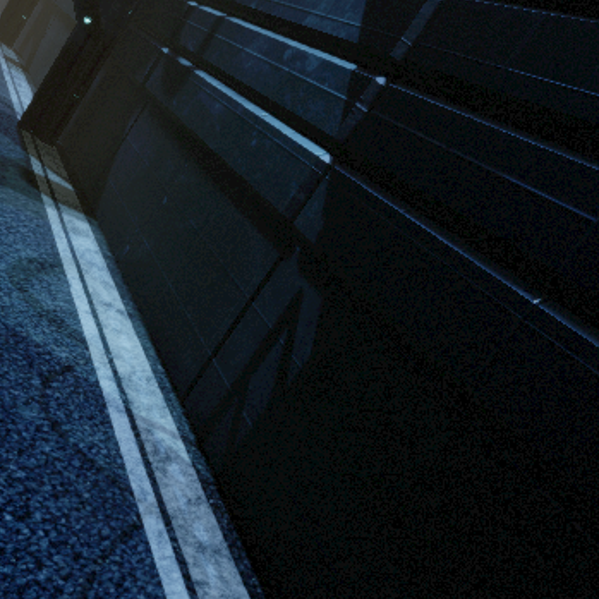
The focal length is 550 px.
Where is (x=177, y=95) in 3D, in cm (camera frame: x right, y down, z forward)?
(-180, -312, 877)

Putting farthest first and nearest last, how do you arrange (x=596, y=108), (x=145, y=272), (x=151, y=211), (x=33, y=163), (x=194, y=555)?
(x=33, y=163) > (x=151, y=211) > (x=145, y=272) > (x=194, y=555) > (x=596, y=108)

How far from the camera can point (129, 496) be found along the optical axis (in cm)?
450

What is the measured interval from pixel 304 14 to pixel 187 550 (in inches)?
236

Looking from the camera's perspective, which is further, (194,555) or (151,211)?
(151,211)

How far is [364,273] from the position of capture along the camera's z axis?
4483 millimetres

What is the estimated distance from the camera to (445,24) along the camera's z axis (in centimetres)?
484

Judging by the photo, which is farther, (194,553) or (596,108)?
(194,553)

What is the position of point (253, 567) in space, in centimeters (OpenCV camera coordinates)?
(-35, 220, 457)

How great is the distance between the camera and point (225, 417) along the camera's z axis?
18.0 ft

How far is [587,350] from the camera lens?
9.69 feet

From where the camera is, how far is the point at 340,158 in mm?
5620

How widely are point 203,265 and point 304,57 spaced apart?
271cm

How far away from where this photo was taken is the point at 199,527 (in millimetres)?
4635

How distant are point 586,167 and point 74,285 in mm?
6089

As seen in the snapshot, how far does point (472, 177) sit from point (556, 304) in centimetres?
124

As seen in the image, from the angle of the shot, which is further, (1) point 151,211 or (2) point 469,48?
(1) point 151,211

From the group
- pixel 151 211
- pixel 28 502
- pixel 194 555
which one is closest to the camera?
pixel 28 502

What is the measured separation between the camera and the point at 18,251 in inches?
283

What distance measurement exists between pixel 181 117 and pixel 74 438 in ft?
17.2

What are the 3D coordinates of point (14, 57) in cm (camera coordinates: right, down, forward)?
(-959, -829, 2040)

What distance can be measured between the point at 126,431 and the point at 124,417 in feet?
0.68

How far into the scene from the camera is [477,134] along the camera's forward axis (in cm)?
411
